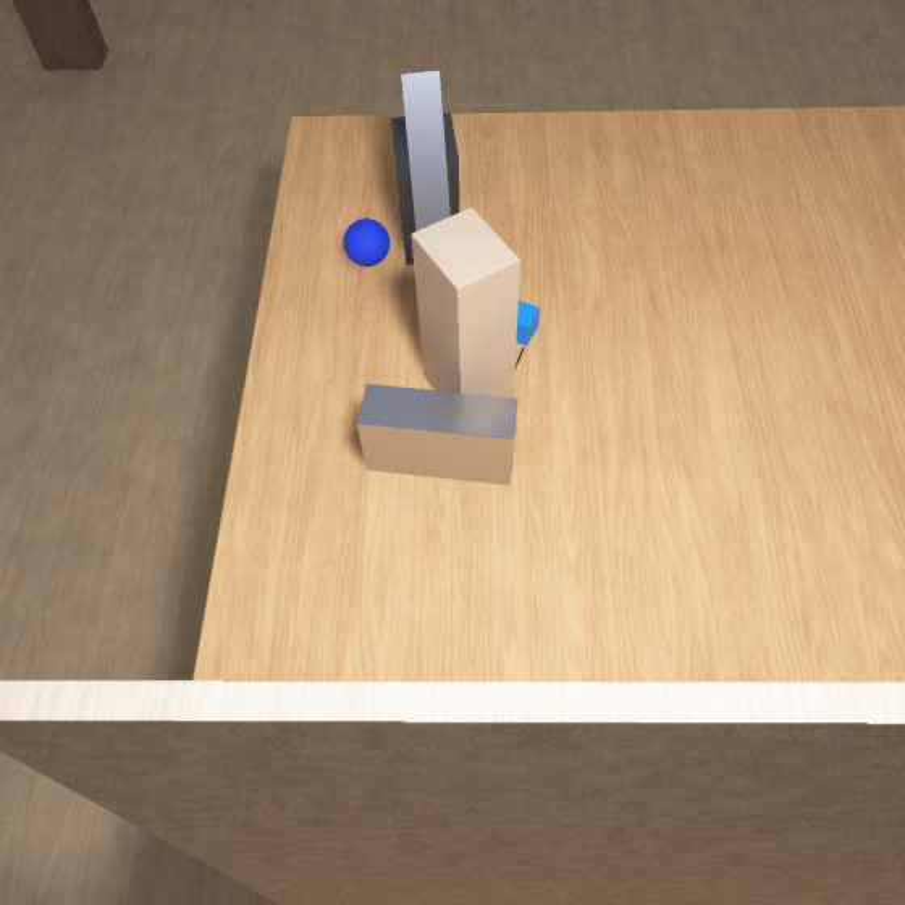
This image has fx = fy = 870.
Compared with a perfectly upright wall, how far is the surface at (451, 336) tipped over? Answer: 0 deg
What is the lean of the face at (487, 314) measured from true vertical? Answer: 0 deg
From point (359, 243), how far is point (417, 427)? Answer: 306 mm
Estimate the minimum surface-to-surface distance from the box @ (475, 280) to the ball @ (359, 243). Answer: 166 mm
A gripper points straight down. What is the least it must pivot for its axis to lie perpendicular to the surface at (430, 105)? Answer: 66 deg
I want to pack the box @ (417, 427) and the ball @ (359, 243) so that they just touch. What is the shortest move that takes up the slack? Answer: 231 mm
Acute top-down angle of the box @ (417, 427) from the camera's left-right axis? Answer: 8 deg
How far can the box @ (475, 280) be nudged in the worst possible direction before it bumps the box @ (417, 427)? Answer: 17 mm
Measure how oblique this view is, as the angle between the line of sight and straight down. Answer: 33 deg
